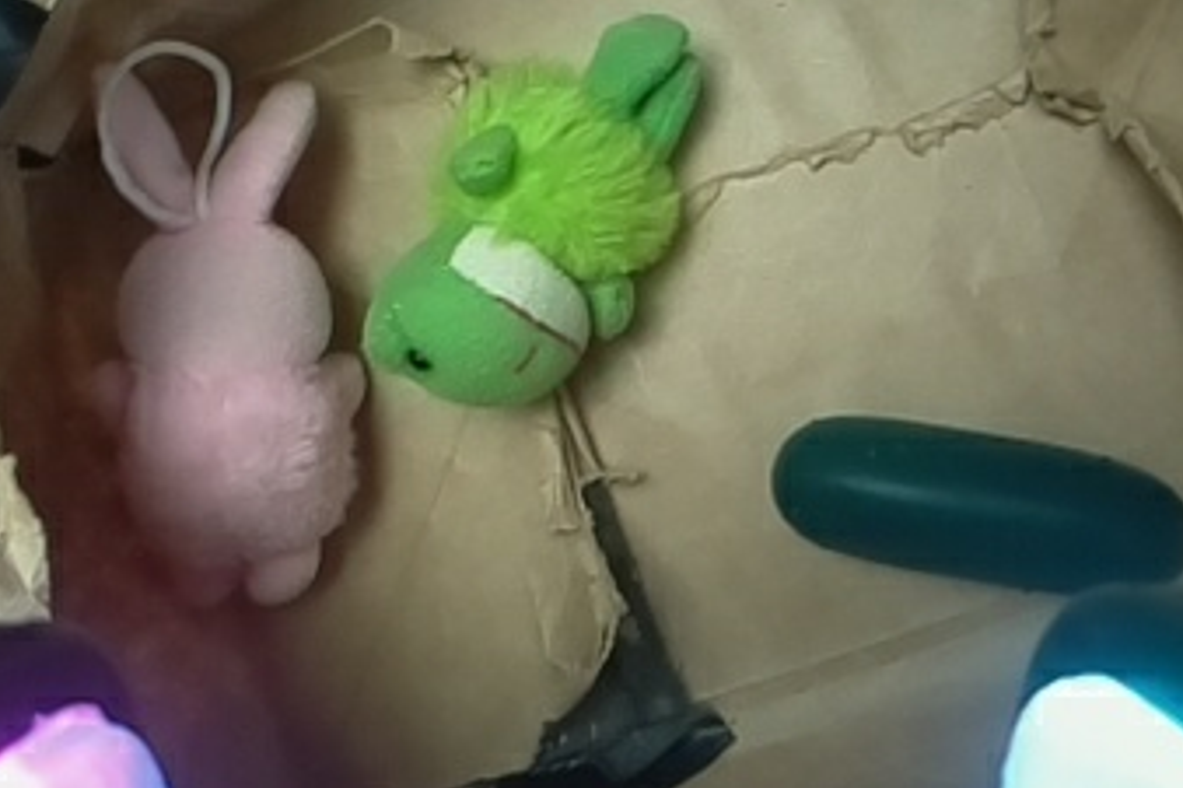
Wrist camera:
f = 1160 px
(1) In top-left-origin pixel coordinates, would checking whether the y of the green animal exceeds the y of the pink rabbit return true?
Solution: no
(2) With the origin at the green animal and x increasing to the left in the image, is the pink rabbit's x coordinate negative or positive?
Solution: positive
(3) Approaching the pink rabbit to sweep it over to the green animal: come at it from the left or right, in camera terms?
Solution: left
